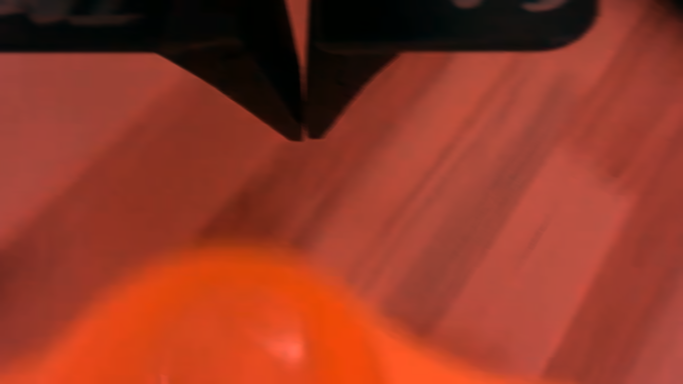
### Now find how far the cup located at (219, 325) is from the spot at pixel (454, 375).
around 8.5 cm

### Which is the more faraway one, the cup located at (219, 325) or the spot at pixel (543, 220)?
the spot at pixel (543, 220)

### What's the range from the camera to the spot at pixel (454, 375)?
around 13.1 cm

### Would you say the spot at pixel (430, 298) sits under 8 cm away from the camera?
no

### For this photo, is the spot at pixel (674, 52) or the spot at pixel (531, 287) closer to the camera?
the spot at pixel (531, 287)

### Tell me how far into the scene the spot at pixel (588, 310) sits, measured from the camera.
around 14.6 cm

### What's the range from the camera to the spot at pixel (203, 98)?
around 13.3 cm

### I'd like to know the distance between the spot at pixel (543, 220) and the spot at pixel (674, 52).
around 12.0 cm

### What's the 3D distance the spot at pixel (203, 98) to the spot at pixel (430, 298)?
around 11.2 cm

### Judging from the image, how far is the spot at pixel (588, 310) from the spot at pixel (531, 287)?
around 2.6 cm

